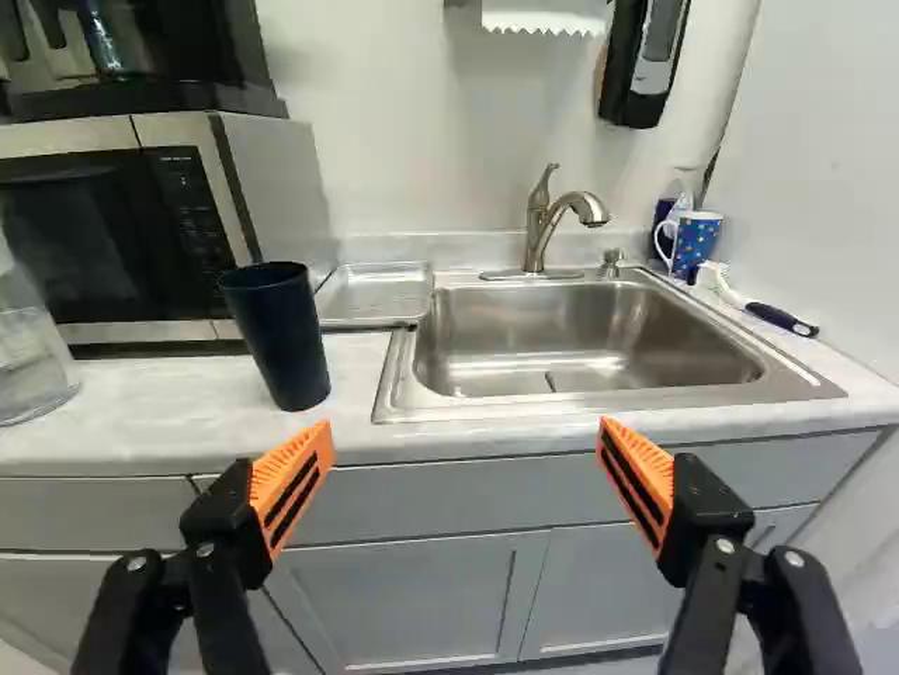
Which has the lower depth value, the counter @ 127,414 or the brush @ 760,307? The counter, I think.
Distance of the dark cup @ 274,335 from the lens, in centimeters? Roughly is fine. Maybe 36 centimeters.
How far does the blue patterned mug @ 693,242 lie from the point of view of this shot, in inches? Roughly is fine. 30 inches.
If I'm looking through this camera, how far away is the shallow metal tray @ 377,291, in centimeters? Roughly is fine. About 75 centimeters from the camera.
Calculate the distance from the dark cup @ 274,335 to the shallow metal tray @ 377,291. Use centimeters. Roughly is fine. I'd say 40 centimeters.
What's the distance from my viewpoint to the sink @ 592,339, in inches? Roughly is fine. Roughly 34 inches.
